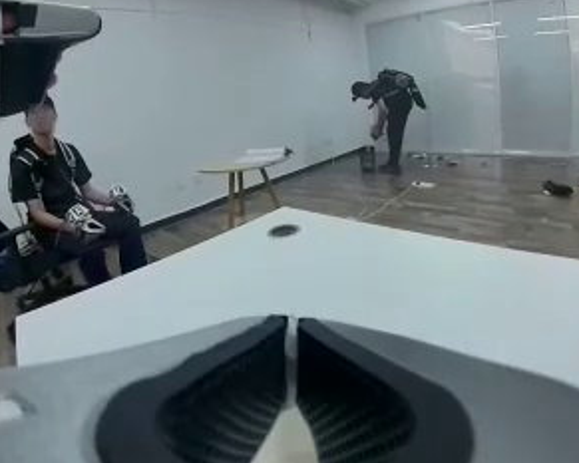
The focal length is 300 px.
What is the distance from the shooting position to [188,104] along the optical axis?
2.54 meters

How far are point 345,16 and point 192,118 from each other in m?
3.11

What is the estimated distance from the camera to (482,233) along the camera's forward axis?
70.15 inches

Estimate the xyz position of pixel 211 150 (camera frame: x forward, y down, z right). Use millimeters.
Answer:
(2859, -793, -774)

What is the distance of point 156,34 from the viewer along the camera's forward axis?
6.983 feet

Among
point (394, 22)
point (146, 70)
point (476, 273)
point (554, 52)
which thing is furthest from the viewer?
point (394, 22)

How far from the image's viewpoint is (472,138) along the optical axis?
3721 millimetres

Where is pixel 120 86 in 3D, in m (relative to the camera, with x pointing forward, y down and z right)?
(2.067, -1.125, -1.382)

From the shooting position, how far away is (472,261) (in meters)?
0.38

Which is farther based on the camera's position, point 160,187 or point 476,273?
point 160,187

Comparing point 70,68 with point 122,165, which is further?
point 122,165

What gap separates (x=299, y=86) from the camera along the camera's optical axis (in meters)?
3.52

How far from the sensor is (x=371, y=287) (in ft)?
1.22

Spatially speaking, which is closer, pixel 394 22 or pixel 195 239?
pixel 195 239

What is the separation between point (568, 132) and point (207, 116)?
171.43 inches

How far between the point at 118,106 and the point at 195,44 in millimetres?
961

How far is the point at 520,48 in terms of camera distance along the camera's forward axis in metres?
2.81

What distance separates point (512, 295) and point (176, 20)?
3.02 meters

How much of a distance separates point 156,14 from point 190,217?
1.89 m

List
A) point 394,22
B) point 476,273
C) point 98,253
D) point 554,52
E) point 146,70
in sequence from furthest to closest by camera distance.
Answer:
point 394,22, point 554,52, point 146,70, point 98,253, point 476,273

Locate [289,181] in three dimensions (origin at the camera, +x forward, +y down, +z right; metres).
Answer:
(3.665, -0.606, 0.001)

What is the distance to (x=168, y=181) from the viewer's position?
2610 mm

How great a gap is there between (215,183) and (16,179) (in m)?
1.96
